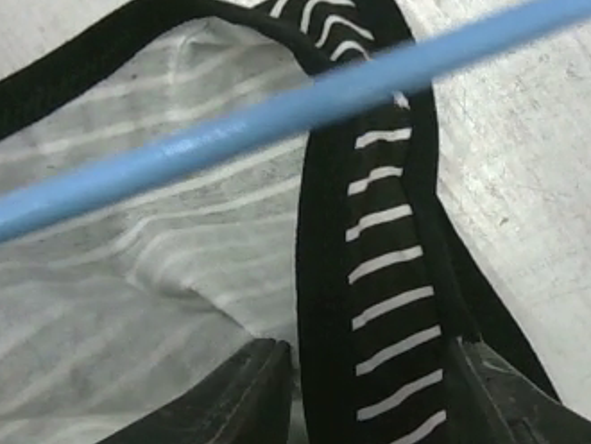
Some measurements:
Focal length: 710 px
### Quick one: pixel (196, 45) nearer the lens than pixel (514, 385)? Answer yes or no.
no

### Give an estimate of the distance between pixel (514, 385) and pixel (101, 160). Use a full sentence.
The estimated distance from pixel (101, 160) to pixel (514, 385) is 0.132 metres.

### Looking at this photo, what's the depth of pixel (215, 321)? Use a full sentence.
Relative to the camera, pixel (215, 321) sits at a depth of 0.189 metres.

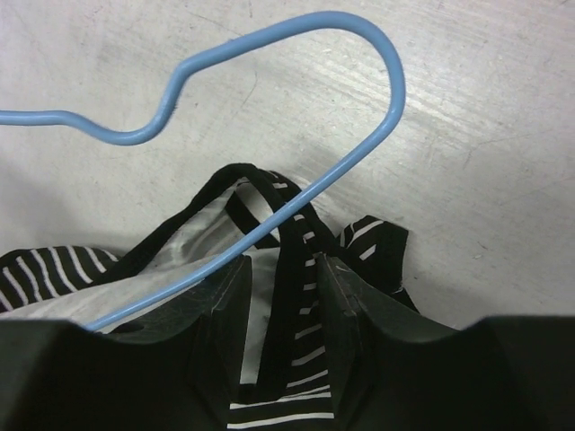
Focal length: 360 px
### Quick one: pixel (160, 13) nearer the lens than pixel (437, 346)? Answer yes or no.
no

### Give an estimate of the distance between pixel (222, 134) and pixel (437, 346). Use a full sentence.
The estimated distance from pixel (437, 346) to pixel (222, 134) is 0.183 metres.

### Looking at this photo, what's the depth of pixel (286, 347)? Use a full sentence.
Relative to the camera, pixel (286, 347) sits at a depth of 0.148 metres.

